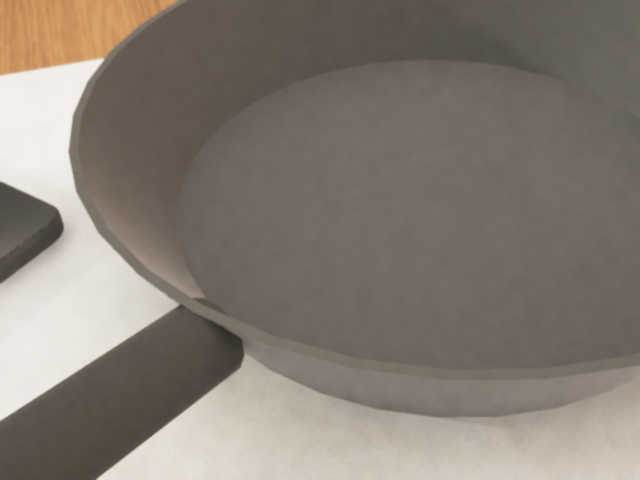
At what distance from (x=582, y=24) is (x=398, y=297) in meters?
0.160

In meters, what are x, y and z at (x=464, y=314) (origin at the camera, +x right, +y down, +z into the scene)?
(0.043, 0.022, 0.254)

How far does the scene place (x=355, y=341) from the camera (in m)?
0.248

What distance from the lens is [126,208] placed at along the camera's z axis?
0.851ft

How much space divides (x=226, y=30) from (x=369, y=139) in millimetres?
74

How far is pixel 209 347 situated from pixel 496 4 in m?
0.229

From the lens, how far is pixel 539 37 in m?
0.355

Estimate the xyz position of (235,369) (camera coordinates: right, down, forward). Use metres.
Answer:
(-0.021, 0.032, 0.208)

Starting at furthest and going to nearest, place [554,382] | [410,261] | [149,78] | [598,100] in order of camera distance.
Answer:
[598,100] > [149,78] > [410,261] > [554,382]

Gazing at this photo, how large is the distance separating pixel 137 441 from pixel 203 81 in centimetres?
18.2

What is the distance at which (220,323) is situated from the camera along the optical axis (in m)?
0.199

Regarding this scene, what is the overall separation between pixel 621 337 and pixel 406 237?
0.075m

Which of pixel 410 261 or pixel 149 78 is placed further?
pixel 149 78

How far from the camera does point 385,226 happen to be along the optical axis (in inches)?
11.26

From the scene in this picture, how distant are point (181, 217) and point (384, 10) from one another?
13.9 cm

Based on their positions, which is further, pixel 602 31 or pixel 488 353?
pixel 602 31

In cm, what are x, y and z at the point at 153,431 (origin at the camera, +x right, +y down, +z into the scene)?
(-3.7, 4.3, 18.8)

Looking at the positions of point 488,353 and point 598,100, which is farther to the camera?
point 598,100

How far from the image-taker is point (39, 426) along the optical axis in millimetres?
168

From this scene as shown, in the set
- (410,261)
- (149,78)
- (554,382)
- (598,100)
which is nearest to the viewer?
(554,382)

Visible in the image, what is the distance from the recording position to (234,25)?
343 mm

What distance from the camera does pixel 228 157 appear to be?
12.58 inches

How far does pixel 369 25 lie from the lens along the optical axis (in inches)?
14.39
